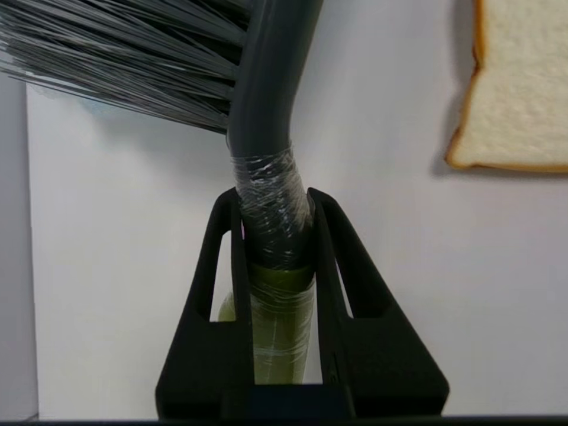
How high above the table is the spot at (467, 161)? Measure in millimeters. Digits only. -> 20
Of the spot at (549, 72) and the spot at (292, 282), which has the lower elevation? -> spot at (549, 72)
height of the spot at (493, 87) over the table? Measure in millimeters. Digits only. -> 19
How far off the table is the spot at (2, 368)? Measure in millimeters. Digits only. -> 36
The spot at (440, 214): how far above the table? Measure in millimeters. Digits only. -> 0
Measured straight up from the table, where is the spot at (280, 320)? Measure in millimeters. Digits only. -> 98
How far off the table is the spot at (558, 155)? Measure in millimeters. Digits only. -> 18
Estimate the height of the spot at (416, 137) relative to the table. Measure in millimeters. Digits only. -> 0
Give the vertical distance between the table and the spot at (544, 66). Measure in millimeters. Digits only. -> 18
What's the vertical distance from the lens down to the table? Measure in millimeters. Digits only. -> 194
